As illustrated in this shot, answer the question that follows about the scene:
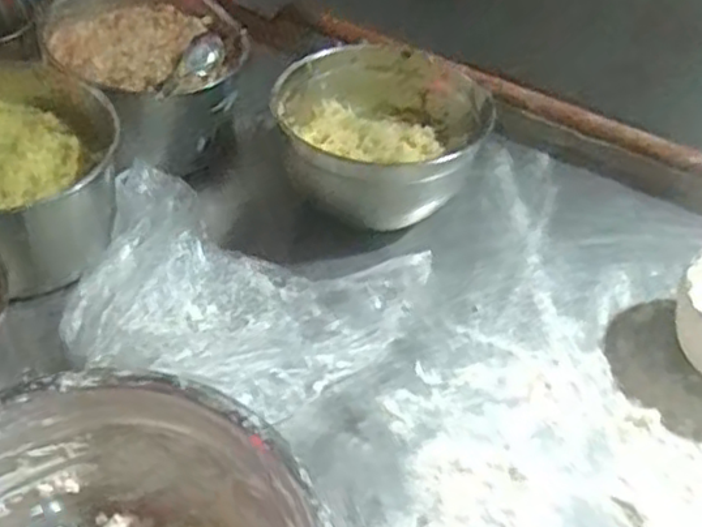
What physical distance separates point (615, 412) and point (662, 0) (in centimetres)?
99.9

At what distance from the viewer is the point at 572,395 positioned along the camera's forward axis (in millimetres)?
721

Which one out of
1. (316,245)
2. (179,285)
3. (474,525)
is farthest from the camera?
(316,245)

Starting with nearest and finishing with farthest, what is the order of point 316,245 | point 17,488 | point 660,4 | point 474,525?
point 17,488 < point 474,525 < point 316,245 < point 660,4

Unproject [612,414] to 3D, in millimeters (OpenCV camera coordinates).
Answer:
(220, 128, 707)

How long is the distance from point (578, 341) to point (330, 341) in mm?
229

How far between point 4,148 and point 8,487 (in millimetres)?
357

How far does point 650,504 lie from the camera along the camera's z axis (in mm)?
652

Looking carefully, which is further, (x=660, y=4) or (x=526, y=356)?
(x=660, y=4)

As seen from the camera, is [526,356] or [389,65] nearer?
[526,356]

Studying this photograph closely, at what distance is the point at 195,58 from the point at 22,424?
17.66 inches

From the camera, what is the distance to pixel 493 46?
56.03 inches

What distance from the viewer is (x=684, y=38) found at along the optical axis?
59.25 inches

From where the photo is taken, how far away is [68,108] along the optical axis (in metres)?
0.794

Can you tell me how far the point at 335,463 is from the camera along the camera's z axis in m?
0.649

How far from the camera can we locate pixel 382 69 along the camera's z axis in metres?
0.886

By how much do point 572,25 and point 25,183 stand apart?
3.413ft

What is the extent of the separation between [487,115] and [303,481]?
456 millimetres

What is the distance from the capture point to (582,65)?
4.898 feet

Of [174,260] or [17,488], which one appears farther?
[174,260]

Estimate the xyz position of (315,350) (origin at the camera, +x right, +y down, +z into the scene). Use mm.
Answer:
(-31, 75, 705)

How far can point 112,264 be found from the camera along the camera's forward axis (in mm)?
723

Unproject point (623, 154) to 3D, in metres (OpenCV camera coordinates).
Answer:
(0.293, -0.117, 0.930)
